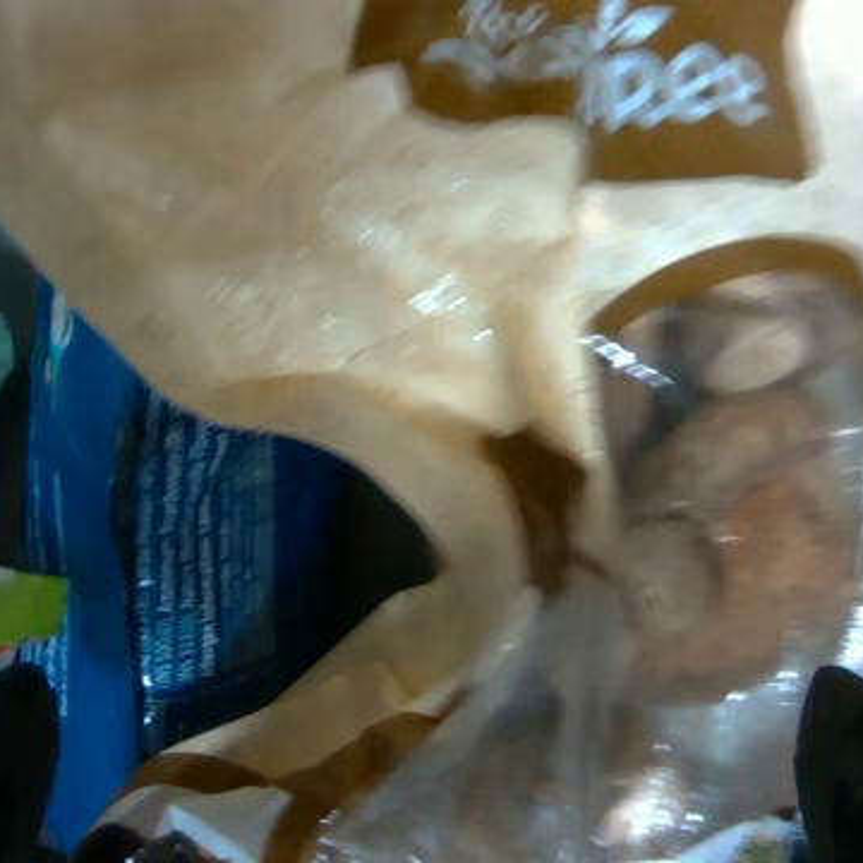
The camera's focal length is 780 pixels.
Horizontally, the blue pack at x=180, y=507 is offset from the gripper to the left.
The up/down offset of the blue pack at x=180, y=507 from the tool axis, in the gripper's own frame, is 18 mm up.
